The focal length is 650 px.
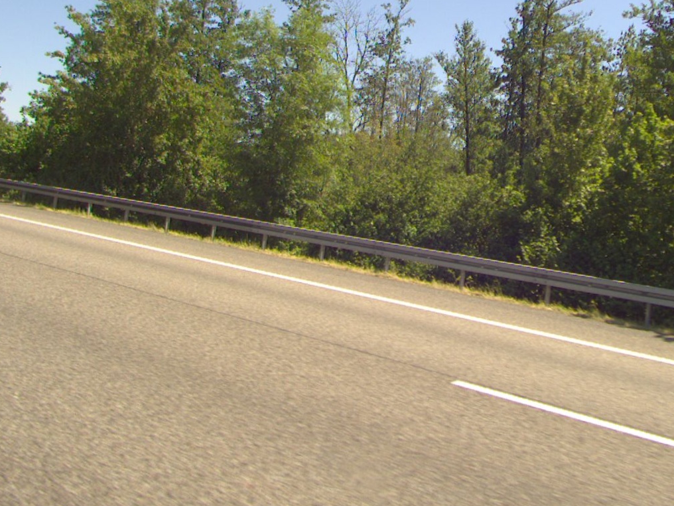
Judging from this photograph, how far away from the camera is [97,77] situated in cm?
2649

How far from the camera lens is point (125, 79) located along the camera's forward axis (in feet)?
78.9

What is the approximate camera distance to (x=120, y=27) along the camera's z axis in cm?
2620

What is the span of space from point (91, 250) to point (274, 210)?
10102mm

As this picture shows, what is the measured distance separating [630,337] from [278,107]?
14.7 meters

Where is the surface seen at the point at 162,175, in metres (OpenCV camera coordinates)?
(-6.31, -2.77, 24.97)

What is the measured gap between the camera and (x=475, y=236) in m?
17.7

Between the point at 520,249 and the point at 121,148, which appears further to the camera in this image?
the point at 121,148

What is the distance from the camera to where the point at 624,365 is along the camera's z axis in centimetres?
768

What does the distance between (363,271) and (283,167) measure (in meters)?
8.09

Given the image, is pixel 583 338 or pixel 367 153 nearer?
pixel 583 338

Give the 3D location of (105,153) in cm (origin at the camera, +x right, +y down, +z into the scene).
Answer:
(-842, -356, 2523)

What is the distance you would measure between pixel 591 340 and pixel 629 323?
356 cm

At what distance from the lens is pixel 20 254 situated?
11.4 meters

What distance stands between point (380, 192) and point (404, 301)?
8.64 metres

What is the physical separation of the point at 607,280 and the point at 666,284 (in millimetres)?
1338

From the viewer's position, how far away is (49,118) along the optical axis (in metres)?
27.1

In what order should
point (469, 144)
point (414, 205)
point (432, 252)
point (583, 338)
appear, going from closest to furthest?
1. point (583, 338)
2. point (432, 252)
3. point (414, 205)
4. point (469, 144)

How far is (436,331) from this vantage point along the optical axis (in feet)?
28.1

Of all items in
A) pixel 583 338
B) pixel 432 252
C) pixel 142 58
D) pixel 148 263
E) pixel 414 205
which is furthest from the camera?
pixel 142 58

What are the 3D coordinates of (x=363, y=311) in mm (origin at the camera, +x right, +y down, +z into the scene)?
(415, 807, 9621)

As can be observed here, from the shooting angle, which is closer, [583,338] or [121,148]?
[583,338]

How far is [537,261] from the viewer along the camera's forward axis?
50.9 feet
